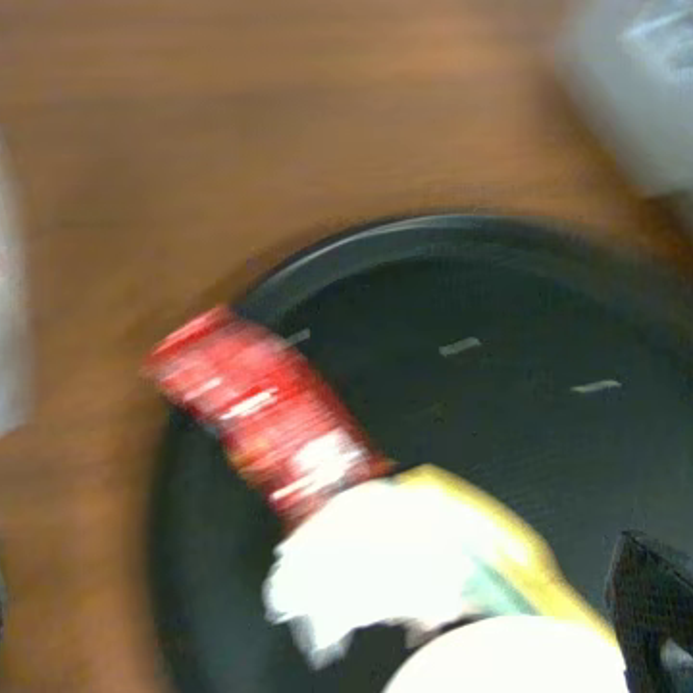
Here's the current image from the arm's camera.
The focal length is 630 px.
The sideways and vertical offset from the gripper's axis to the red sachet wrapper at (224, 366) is 42 mm left and 72 mm down.
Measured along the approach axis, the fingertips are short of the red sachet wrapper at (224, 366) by 201 mm.
